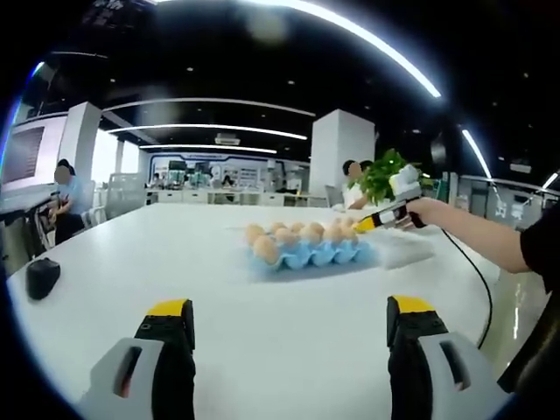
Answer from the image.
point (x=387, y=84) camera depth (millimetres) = 2163
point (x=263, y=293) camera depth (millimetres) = 220
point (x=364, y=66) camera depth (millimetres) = 1911
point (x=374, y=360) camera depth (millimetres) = 109
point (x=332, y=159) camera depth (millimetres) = 3468
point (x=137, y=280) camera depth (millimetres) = 181
